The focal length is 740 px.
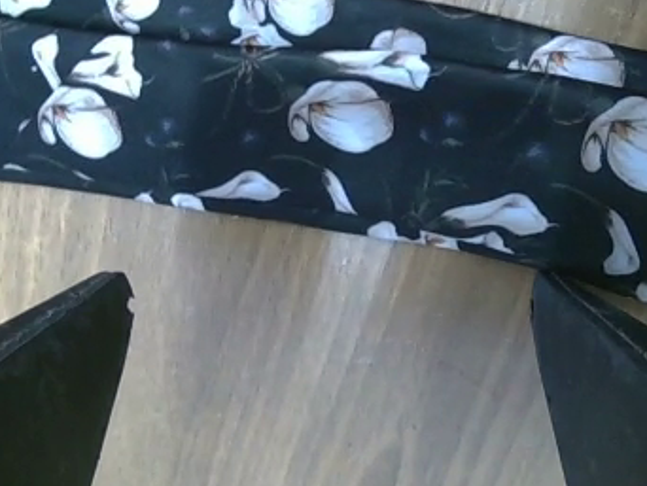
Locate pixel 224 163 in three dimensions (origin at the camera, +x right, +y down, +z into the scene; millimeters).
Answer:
(-20, -16, 151)

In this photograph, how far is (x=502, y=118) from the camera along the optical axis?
0.430 feet

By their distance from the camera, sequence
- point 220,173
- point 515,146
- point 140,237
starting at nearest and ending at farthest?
point 515,146, point 220,173, point 140,237

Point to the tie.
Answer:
(352, 121)

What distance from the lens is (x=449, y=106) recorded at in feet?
0.438

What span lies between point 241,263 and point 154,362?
0.038 m

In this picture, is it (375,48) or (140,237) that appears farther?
(140,237)

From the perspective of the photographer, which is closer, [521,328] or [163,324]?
[521,328]

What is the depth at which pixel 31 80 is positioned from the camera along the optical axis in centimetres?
15.7

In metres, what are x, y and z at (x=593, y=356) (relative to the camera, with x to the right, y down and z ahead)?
(0.042, 0.018, 0.114)

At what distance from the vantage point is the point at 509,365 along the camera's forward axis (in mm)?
160

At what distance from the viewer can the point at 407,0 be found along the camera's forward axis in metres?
0.136

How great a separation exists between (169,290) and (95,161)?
0.036m

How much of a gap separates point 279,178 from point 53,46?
55mm

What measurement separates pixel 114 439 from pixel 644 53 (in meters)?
0.158

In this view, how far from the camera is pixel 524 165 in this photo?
0.132 metres

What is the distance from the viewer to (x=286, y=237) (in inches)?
6.45

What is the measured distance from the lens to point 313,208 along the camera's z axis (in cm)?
15.0
